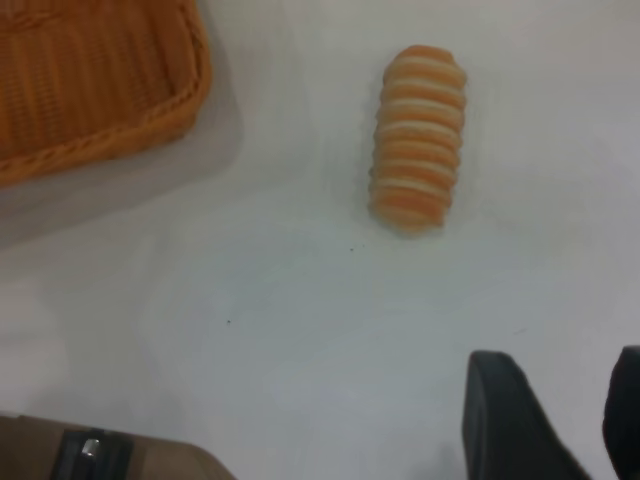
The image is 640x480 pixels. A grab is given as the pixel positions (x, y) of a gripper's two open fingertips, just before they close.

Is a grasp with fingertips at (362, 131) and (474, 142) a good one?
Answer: Yes

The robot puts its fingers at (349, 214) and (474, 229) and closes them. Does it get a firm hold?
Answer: No

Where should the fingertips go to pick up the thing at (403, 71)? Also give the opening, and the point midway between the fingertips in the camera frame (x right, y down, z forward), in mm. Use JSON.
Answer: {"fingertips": [[359, 139], [476, 148]], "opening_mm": 87, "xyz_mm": [76, -76, 459]}

